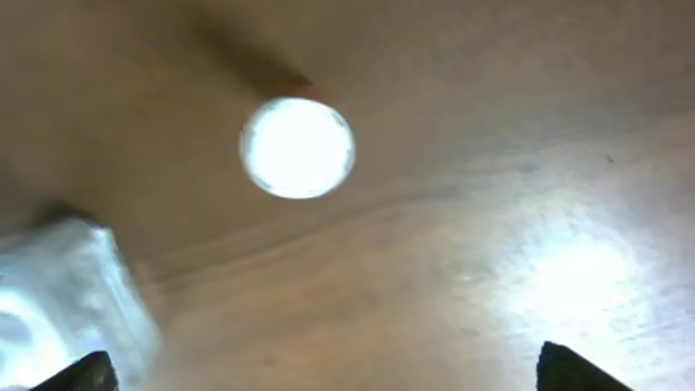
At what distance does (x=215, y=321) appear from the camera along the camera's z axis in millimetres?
330

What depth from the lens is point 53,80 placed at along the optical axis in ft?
0.891

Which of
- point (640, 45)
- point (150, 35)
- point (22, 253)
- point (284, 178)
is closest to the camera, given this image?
point (284, 178)

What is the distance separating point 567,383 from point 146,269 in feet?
0.958

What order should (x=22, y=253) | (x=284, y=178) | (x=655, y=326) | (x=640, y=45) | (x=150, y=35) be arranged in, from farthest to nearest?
(x=655, y=326) → (x=640, y=45) → (x=150, y=35) → (x=22, y=253) → (x=284, y=178)

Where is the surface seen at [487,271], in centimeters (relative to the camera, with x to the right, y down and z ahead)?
(9.7, 5.3, 33.5)

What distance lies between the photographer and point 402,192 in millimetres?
312

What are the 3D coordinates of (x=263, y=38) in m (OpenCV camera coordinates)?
(-0.049, -0.092, 0.275)

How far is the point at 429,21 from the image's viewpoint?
0.923ft

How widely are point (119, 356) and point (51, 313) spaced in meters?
0.074

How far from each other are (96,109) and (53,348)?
0.141 metres

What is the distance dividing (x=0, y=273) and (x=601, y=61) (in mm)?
349

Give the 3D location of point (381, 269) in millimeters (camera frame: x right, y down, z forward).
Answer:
(23, 51, 328)

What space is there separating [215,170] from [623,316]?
30.7cm

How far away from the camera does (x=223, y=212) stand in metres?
0.305

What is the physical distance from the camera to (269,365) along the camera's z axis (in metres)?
0.344

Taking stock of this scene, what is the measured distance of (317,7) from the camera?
10.77 inches

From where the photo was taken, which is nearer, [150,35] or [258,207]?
[150,35]

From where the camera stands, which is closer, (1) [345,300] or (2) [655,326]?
(1) [345,300]

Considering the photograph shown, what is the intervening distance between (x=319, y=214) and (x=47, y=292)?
16.3 cm

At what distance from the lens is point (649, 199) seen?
1.078 ft

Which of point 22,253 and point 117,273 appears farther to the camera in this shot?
point 117,273

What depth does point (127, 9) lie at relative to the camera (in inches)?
10.40
